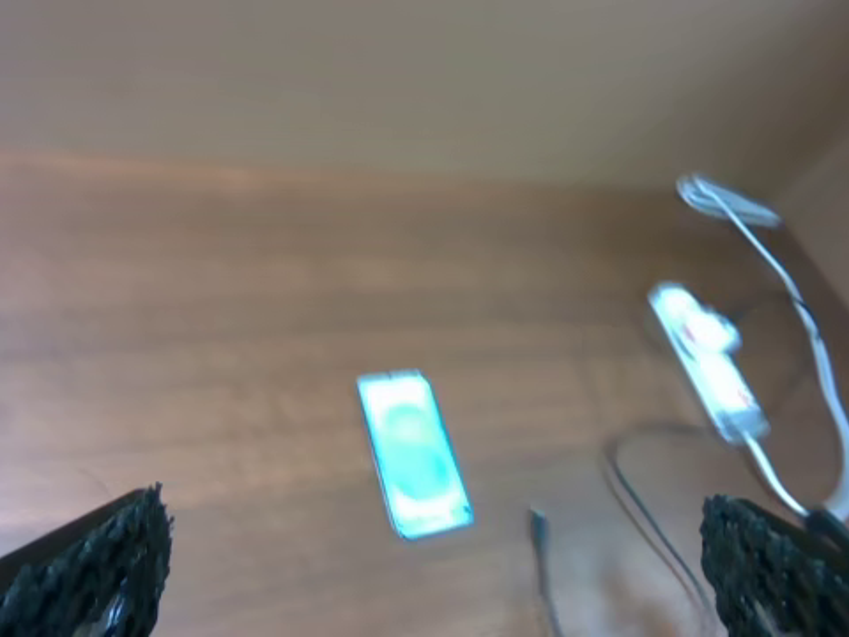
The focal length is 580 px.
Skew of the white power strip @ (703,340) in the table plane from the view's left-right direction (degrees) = 73
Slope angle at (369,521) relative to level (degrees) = 0
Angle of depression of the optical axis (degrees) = 50
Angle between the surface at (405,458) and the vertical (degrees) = 88
